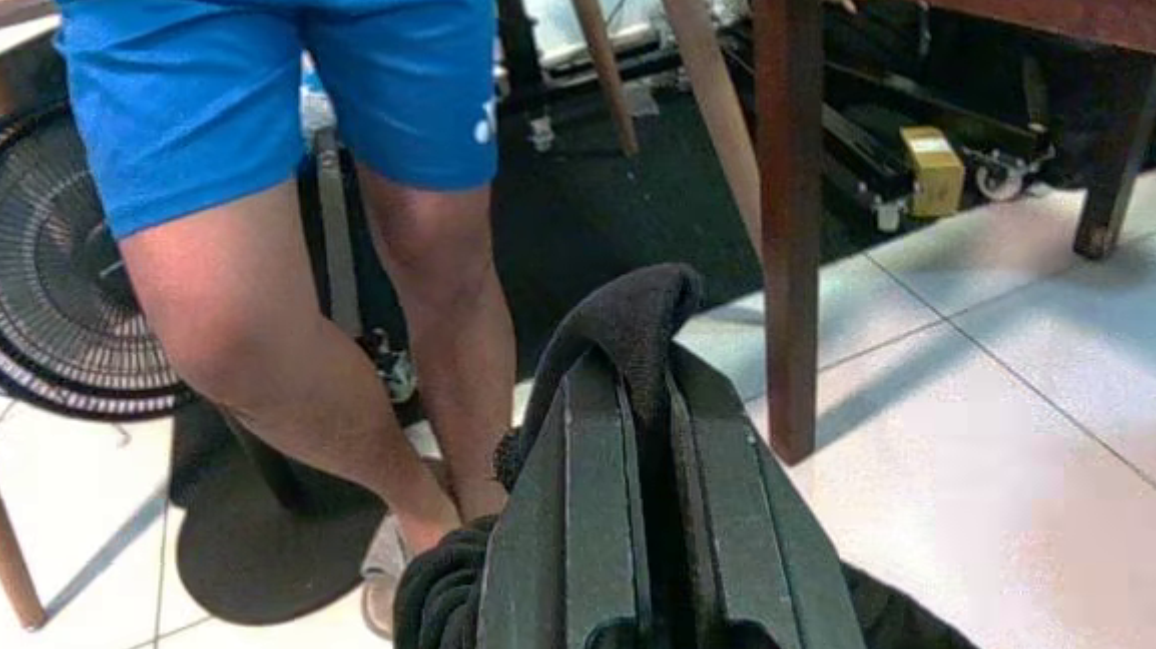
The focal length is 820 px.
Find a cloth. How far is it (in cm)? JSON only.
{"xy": [183, 69], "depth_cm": 53.0}
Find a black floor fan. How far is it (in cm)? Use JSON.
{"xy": [27, 283], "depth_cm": 75.3}
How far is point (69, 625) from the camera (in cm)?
97.4
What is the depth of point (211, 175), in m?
0.539
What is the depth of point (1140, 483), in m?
0.885
